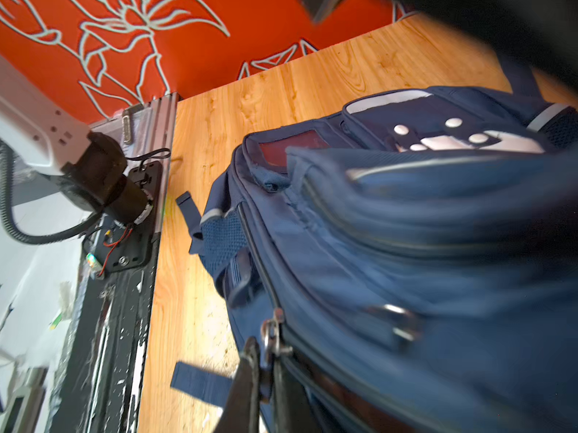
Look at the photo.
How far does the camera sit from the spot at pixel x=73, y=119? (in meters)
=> about 0.269 m
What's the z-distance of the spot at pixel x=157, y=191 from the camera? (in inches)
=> about 16.5 in
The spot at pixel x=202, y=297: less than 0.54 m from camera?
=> yes
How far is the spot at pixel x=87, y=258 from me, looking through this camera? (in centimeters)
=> about 37.2 cm
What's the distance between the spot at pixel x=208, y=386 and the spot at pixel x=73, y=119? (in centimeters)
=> about 33.3 cm
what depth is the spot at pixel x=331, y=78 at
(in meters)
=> about 0.467 m
